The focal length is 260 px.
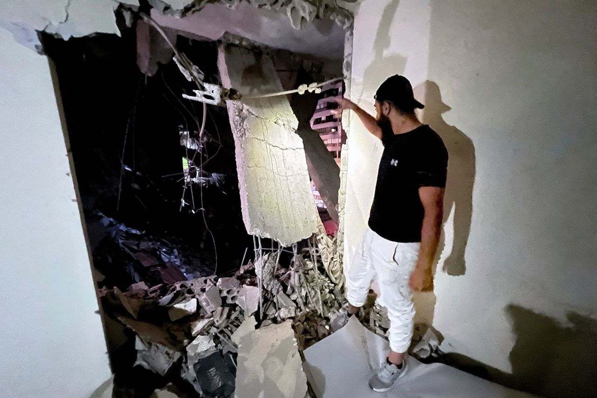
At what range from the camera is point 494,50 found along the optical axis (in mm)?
1183

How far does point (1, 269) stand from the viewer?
1.11m

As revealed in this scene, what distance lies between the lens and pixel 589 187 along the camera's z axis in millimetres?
1073

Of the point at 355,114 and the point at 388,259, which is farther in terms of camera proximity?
the point at 355,114

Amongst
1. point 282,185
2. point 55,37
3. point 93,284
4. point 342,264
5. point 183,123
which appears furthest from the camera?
point 183,123

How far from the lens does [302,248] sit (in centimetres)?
253

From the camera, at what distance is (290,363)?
1553 mm

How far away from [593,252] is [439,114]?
2.89 feet

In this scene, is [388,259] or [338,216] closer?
[388,259]

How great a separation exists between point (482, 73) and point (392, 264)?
100cm

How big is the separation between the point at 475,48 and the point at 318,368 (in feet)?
6.16

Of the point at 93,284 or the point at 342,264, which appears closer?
the point at 93,284

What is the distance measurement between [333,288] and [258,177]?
116cm

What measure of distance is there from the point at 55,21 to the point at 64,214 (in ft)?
2.51

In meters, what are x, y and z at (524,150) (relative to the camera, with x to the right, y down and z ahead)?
(1.02, -0.22, 1.19)

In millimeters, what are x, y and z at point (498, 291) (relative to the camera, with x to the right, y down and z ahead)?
(1047, 486, 1380)

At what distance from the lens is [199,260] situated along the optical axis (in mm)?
4156

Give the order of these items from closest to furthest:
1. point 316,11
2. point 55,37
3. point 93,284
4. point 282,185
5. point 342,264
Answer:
point 55,37 < point 93,284 < point 316,11 < point 282,185 < point 342,264

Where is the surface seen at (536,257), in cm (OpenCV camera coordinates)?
(112, 28, 124)

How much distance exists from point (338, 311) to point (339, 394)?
0.65 metres

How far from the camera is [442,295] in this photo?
1.61 meters

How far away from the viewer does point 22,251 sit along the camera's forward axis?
1117 mm

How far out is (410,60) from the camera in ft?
4.73
